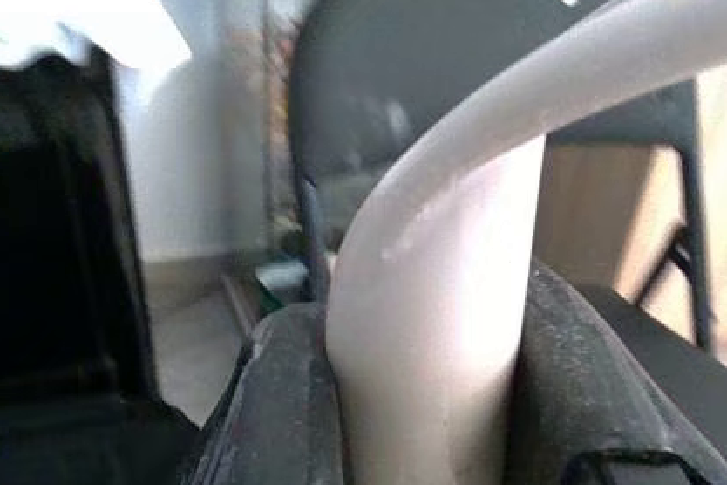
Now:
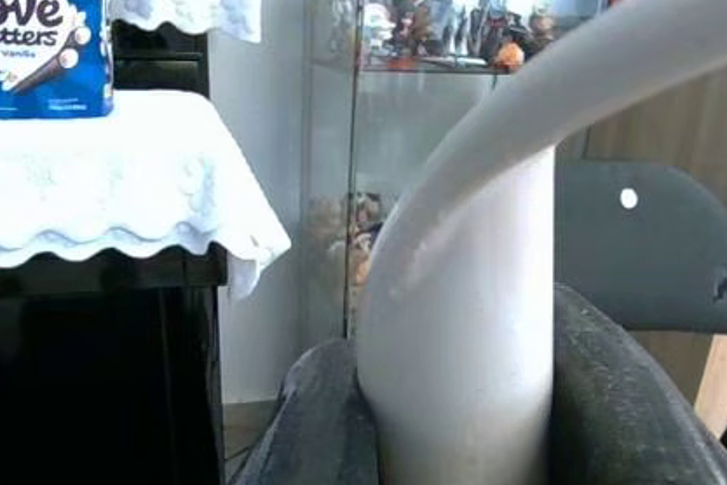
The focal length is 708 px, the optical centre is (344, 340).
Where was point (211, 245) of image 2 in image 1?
[95, 52]
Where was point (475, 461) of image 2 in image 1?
moved
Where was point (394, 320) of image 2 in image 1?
moved
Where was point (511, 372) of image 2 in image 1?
moved
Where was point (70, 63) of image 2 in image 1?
out of view
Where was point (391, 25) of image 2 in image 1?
out of view
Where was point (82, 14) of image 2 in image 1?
out of view
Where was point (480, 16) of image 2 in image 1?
out of view
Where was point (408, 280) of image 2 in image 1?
moved
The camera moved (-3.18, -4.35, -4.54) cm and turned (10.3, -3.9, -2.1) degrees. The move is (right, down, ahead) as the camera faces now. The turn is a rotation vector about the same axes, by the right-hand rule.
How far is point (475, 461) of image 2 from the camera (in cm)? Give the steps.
Match in image 1: it moved, so can't triangulate
Estimated depth ≈ 7.3 cm
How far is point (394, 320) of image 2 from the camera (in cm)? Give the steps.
Match in image 1: it moved, so can't triangulate
Estimated depth ≈ 6.9 cm
